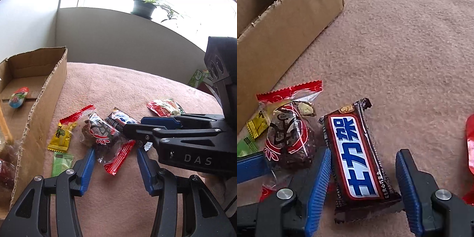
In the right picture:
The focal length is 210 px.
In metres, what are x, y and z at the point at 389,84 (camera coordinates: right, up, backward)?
(0.025, 0.025, -0.155)

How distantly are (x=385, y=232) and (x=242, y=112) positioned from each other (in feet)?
0.488

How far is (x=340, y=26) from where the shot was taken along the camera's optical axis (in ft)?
0.673

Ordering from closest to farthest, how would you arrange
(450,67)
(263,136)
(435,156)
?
(435,156), (450,67), (263,136)

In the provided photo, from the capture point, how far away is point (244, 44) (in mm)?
140

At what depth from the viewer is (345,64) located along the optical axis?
0.176 m

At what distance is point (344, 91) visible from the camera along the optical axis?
0.165m

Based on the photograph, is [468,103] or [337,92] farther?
[337,92]

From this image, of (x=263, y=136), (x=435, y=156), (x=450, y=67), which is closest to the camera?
(x=435, y=156)

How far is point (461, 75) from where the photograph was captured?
13.9cm

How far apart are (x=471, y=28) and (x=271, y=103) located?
0.178 meters

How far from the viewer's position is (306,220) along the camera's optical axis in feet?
0.229

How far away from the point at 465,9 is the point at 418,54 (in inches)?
2.96

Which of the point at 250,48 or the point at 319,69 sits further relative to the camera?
the point at 319,69

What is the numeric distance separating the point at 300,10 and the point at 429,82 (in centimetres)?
12.7

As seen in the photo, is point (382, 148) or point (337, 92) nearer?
point (382, 148)

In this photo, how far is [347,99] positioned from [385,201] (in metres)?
0.085

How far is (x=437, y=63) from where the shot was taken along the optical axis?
15.0cm

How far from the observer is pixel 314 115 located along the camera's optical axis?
15.4cm

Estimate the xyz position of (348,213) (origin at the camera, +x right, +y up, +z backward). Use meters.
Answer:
(-0.004, -0.048, -0.101)

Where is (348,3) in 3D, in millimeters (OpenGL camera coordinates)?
(-9, 133, -222)

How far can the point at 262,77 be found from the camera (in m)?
0.173
